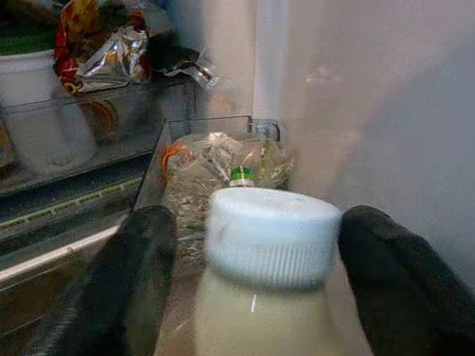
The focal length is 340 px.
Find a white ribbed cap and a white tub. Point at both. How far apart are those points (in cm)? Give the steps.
White ribbed cap: at (269, 246), depth ≈ 8.2 cm
White tub: at (36, 114), depth ≈ 40.5 cm
Gap across the image ≈ 27.2 cm
Depth gap = 40.5 − 8.2 = 32.3 cm
Straight-line distance = √(gap across the image² + depth gap²) = √(27.2² + 32.3²) = 42.2 cm
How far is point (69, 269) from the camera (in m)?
0.38
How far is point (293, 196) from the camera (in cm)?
10.2
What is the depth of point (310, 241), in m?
0.08
